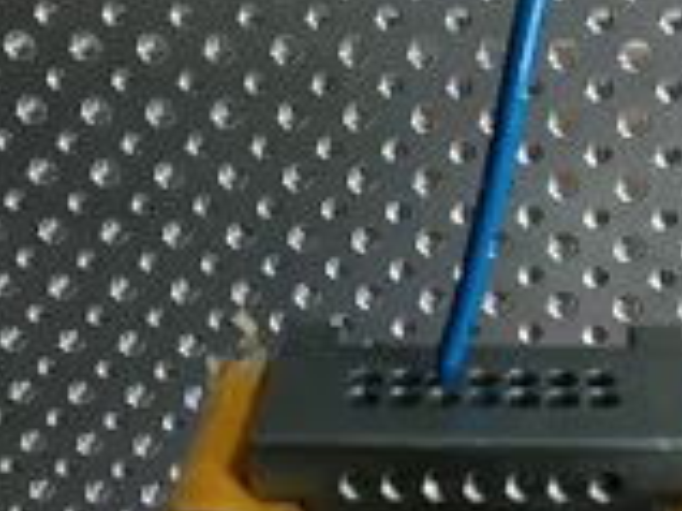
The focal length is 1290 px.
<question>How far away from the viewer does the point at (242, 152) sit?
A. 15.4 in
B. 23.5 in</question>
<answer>A</answer>
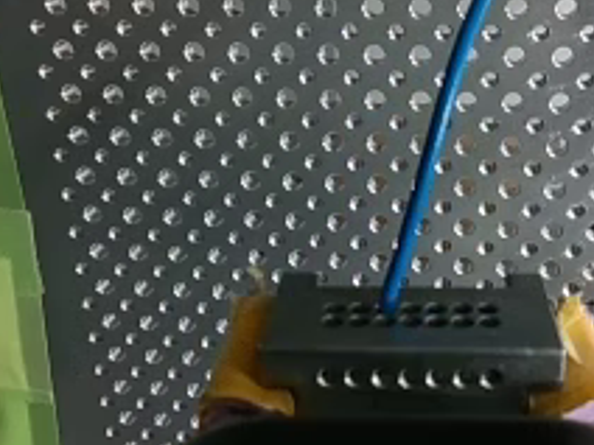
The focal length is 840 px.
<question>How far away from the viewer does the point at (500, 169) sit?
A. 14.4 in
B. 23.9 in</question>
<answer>A</answer>
